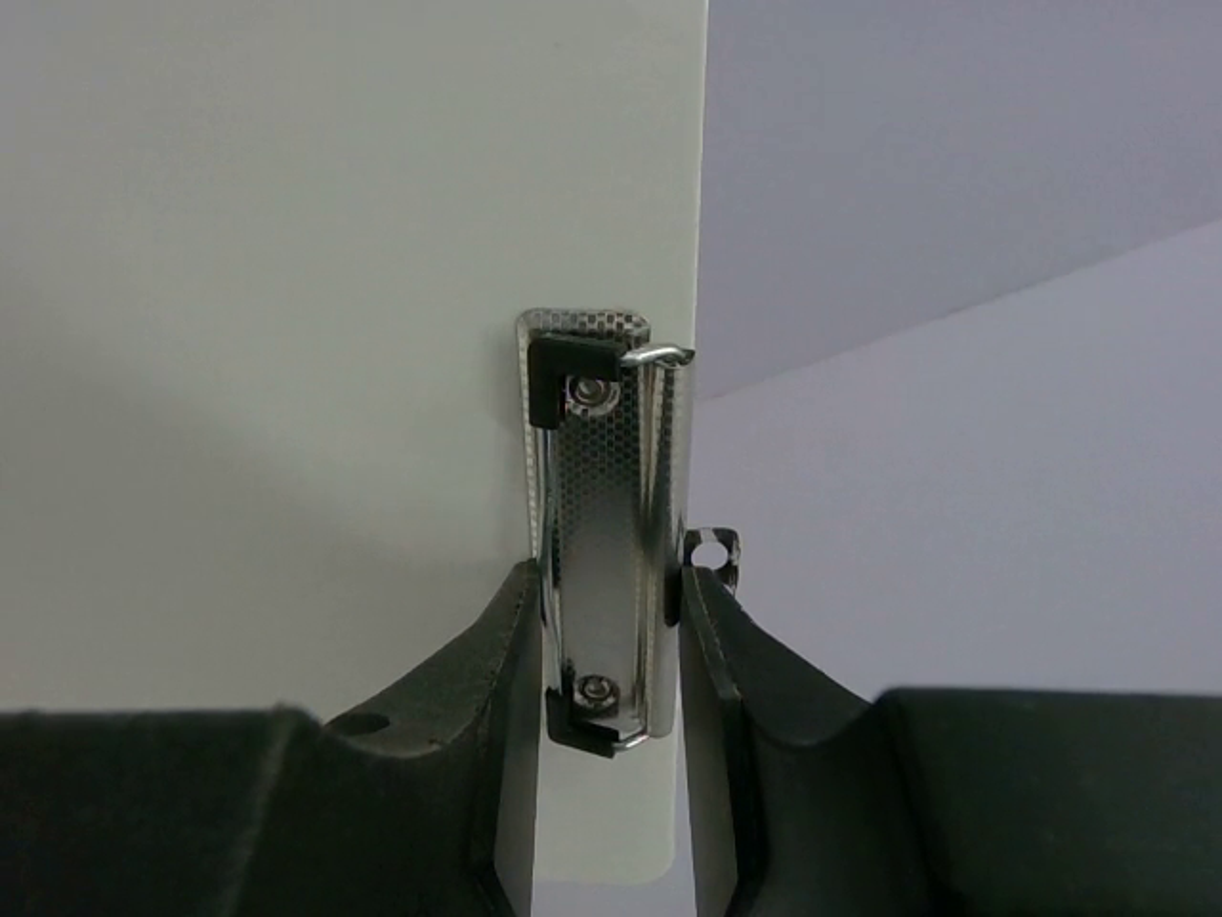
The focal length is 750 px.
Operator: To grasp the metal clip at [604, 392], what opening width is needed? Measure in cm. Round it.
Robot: That'd be about 3 cm.
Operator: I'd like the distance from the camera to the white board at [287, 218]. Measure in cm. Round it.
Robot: The white board at [287, 218] sits about 13 cm away.
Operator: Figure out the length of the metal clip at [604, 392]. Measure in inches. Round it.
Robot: 3 in or so.
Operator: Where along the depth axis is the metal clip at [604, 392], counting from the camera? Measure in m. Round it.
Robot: That's 0.13 m.
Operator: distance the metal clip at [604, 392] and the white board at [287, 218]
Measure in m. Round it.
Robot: It comes to 0.07 m.
